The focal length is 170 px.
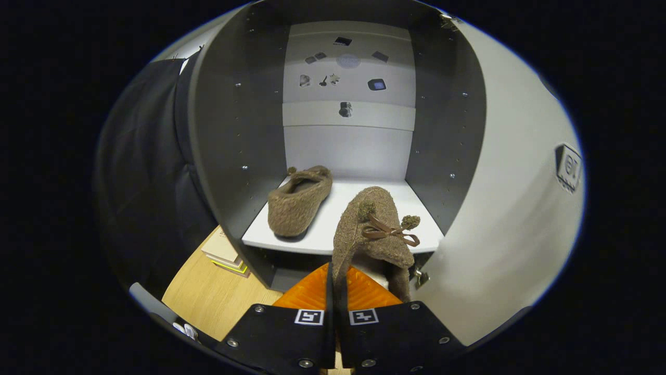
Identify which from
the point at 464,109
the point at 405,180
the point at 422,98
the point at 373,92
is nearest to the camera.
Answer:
the point at 464,109

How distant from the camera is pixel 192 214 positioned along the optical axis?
73.9cm

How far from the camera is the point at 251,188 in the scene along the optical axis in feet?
0.972

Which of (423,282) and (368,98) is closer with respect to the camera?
(423,282)

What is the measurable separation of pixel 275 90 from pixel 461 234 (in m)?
0.509

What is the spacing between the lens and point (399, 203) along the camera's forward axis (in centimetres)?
37.3

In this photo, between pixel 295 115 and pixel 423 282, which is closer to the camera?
pixel 423 282

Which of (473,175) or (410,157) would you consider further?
(410,157)

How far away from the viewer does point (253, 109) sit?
26.1 cm

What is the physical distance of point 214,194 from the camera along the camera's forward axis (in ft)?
0.635

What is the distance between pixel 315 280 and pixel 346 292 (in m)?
0.027

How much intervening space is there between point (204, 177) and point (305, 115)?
0.344 meters

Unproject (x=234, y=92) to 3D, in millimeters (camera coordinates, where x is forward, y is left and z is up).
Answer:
(190, 167, 189)

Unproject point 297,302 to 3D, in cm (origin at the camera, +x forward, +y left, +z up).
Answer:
(7.8, 2.3, -7.2)

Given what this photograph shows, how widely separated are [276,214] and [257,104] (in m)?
0.257

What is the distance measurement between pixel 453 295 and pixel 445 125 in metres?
0.321

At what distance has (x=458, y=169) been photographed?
8.52 inches

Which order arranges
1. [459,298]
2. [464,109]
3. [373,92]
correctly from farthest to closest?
[373,92] > [464,109] > [459,298]

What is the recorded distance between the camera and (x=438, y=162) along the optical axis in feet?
0.935

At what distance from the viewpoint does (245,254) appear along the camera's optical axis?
26.5 centimetres

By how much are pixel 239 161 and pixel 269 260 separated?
271 millimetres

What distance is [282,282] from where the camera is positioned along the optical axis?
14.17 inches

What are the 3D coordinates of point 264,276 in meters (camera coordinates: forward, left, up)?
(0.326, 0.168, -0.217)
